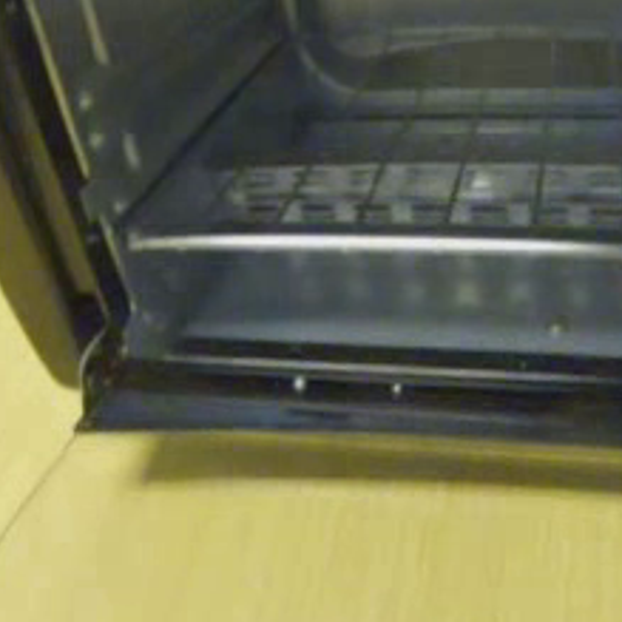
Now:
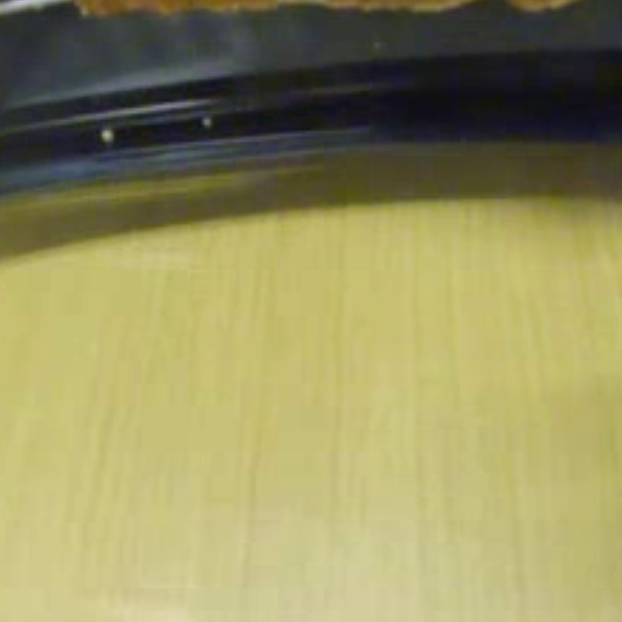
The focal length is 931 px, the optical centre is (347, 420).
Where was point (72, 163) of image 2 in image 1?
[262, 407]
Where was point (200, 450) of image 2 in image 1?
out of view
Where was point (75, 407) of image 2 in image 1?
out of view
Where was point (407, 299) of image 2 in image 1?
[559, 585]
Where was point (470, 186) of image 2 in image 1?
out of view
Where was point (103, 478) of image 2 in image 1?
out of view
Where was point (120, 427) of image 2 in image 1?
out of view
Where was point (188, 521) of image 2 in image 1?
out of view
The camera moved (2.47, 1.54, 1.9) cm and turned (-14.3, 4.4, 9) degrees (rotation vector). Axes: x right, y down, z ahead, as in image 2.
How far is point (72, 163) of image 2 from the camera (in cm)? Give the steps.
Match in image 1: (262, 407)
Lens distortion: too large to triangulate
Depth by eye ≈ 23.7 cm
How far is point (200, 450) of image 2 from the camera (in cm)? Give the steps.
Match in image 1: out of view, so can't triangulate
Depth by eye ≈ 20.8 cm
